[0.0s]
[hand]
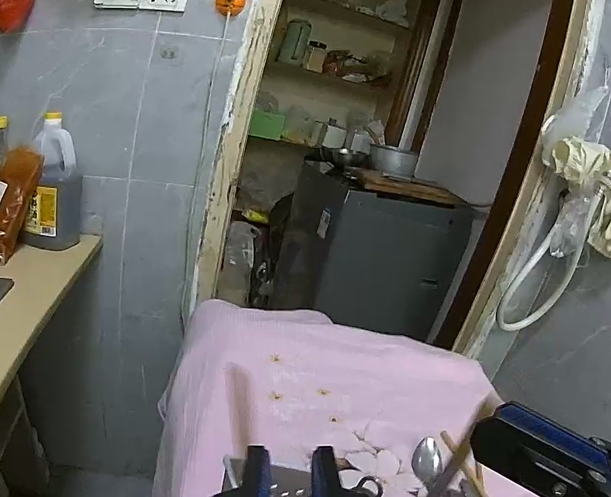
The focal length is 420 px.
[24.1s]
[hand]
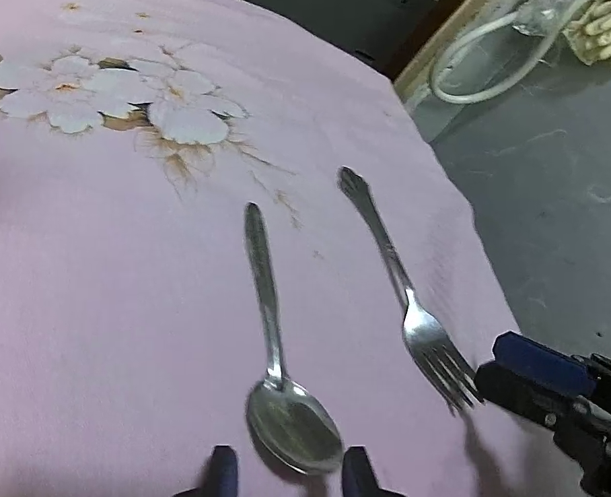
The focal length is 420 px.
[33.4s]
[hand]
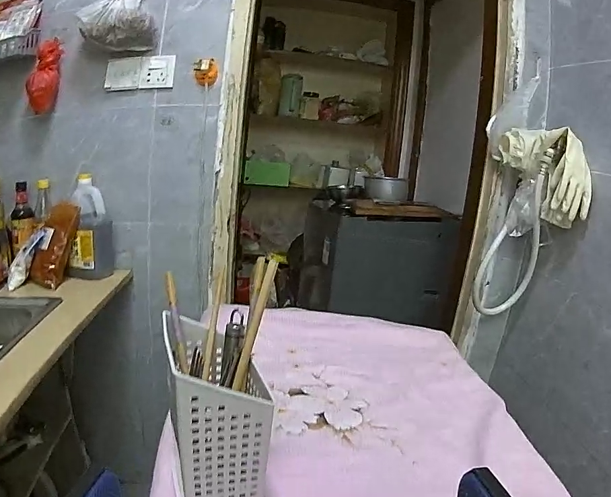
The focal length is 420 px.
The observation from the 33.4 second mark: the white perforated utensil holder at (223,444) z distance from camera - 27 cm
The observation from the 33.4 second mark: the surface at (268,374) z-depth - 57 cm
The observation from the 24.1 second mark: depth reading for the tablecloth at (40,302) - 12 cm
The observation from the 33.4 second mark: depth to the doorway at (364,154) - 232 cm
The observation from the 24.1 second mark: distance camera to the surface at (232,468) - 10 cm
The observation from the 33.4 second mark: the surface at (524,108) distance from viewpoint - 94 cm
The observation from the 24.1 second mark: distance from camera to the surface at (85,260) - 14 cm
